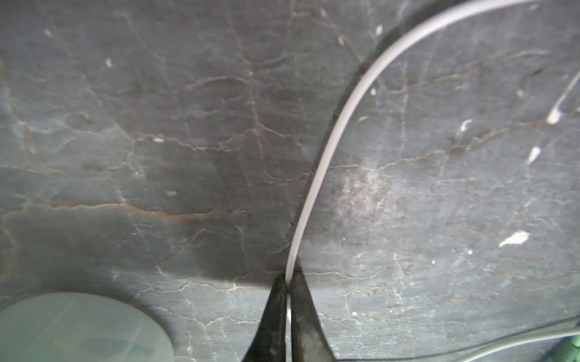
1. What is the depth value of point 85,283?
0.092 m
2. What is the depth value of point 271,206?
0.077 m
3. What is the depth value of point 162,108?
0.061 m
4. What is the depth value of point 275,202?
0.076 m
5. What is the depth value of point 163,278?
0.092 m
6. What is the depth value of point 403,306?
0.105 m
